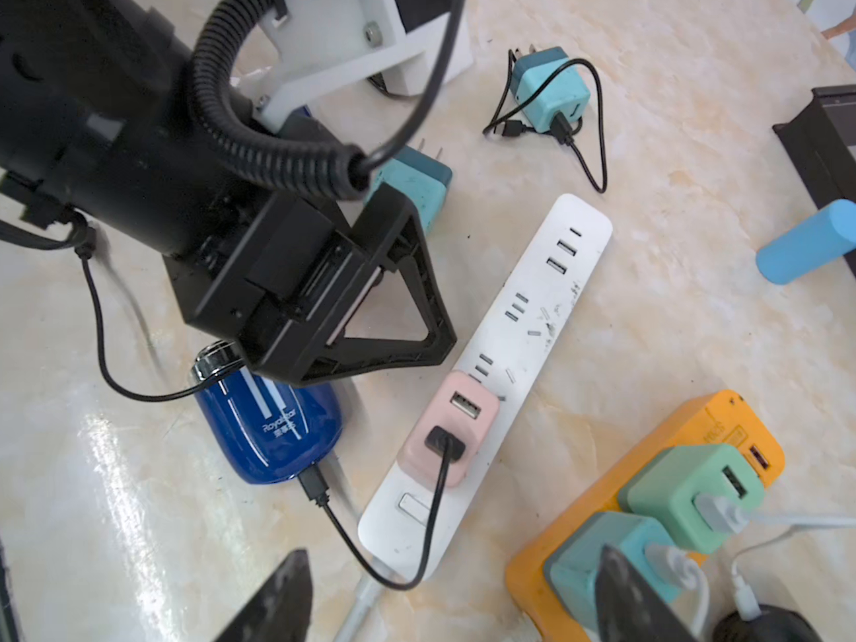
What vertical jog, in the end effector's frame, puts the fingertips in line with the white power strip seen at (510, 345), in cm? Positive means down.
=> 2.8
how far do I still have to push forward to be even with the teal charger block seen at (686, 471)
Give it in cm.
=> 8.1
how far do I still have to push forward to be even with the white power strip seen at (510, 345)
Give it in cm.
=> 15.1
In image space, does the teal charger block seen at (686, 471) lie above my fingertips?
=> yes
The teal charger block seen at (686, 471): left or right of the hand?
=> right
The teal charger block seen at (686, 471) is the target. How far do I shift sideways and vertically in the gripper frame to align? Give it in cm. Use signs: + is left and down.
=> [-9.8, 4.6]
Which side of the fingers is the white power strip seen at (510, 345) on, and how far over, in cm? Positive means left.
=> -2.9
